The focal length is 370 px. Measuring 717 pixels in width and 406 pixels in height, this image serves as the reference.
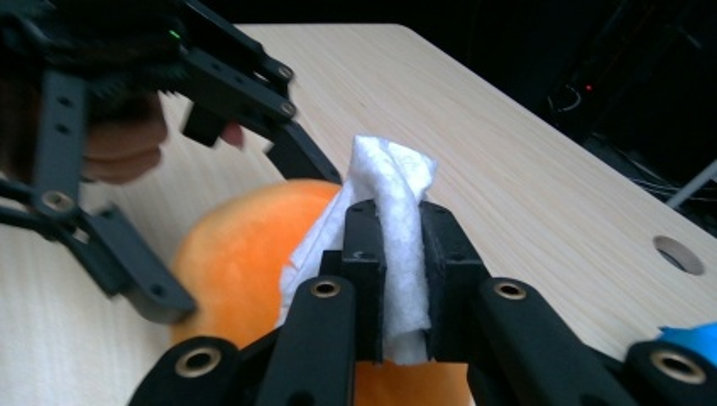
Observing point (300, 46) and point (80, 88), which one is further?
point (300, 46)

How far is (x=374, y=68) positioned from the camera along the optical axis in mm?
518

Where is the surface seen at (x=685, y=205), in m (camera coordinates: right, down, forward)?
(1.477, 0.012, 1.645)

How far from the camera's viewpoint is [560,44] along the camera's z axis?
1.390m

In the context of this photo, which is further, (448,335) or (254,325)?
(254,325)

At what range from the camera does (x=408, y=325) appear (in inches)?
3.05

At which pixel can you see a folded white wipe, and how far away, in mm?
(393, 210), 91 mm

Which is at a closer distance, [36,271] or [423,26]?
[36,271]

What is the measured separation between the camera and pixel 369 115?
1.385 feet

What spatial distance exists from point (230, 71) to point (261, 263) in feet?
0.304

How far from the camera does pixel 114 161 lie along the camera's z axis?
171 millimetres

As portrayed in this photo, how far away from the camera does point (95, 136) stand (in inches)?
6.12

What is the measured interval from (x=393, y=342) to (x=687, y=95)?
6.147 feet

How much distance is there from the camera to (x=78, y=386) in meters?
0.178

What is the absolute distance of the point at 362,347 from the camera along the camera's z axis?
2.91 inches

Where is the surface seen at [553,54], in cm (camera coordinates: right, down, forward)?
(75.9, -57.4, 141.7)

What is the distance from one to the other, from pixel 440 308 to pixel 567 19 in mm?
1627

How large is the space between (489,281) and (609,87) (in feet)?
5.662

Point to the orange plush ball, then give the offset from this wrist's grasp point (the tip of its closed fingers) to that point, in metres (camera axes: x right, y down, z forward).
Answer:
(246, 254), offset (-0.041, 0.008, -0.008)
